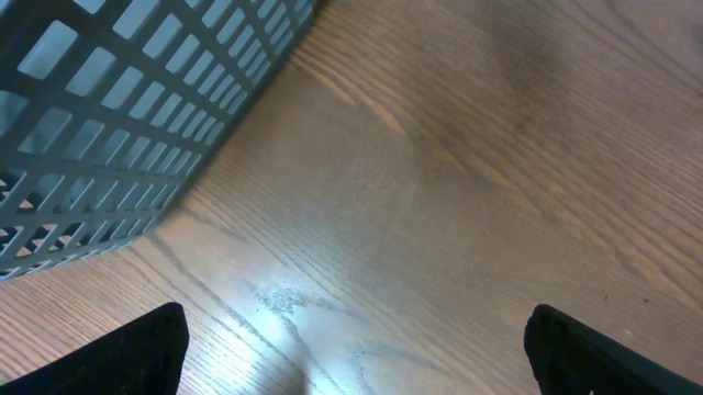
### How far does pixel (x=515, y=210) lie from the point of view of this shot? (Unit: inches) Return JSON.
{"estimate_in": 14.3}

### dist pixel (x=510, y=250) to pixel (x=649, y=175)? (Unit: inches) Return JSON.
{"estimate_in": 6.3}

### Quick one: depth of pixel (x=627, y=71)? (Unit: inches) Return JSON.
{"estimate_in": 14.4}

### What's the depth to pixel (x=562, y=342)? (Unit: inches) Return JSON.
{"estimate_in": 3.2}

### Is it more than 20 inches from the camera to pixel (x=371, y=331)? Return JSON.
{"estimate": false}

### For this image, determine the depth of pixel (x=510, y=250). (Unit: inches) Return JSON.
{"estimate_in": 14.2}

### Camera-to-pixel (x=649, y=175) range? (Unit: inches) Return JSON.
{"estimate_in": 14.1}

